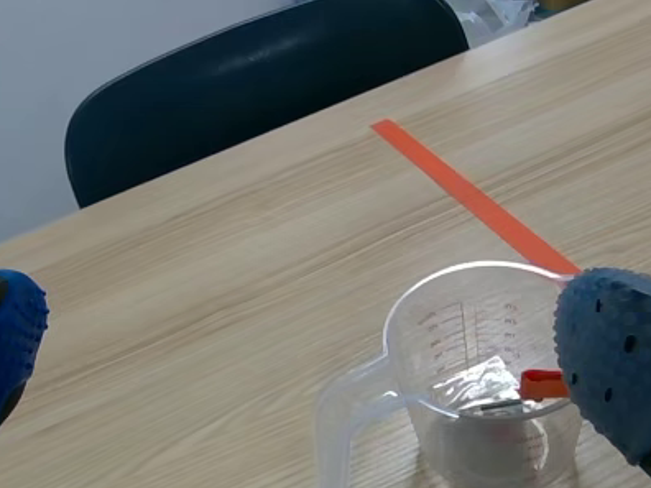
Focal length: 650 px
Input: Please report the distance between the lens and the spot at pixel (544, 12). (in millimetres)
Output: approx. 2416 mm
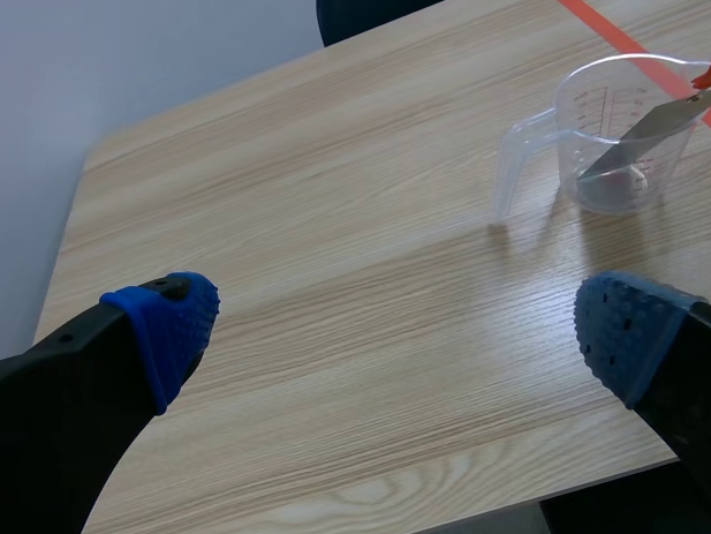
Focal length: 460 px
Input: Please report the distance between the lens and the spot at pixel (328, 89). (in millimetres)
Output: approx. 563 mm
